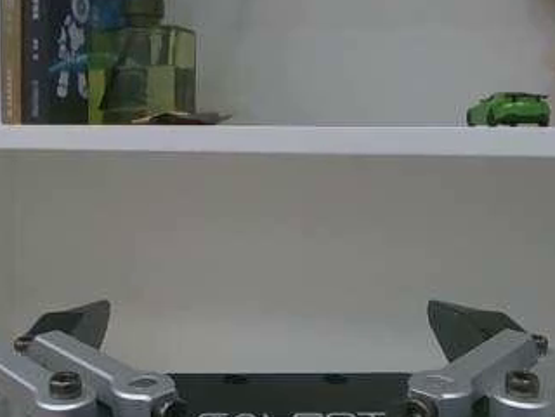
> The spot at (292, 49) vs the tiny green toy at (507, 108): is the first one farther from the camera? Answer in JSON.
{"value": true}
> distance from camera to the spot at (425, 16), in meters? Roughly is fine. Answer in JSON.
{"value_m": 0.66}
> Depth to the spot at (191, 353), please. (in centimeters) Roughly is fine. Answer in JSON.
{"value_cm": 75}
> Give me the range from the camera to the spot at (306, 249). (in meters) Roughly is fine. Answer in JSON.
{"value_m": 0.71}
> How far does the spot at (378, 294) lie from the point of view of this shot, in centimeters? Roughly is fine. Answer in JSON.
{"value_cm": 70}
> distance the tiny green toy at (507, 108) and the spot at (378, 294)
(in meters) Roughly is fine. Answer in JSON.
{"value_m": 0.29}
